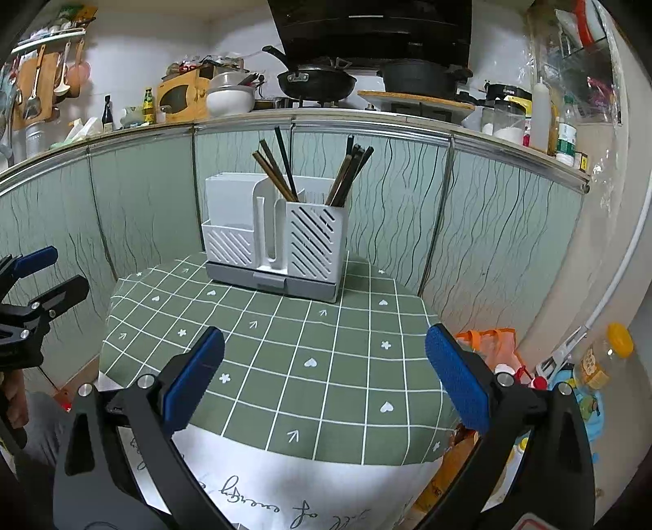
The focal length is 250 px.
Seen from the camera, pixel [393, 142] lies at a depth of 0.577 m.
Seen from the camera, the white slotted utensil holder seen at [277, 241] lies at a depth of 0.378 m.
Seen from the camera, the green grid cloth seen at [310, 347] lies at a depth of 0.321 m.
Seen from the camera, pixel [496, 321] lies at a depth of 0.646 m.
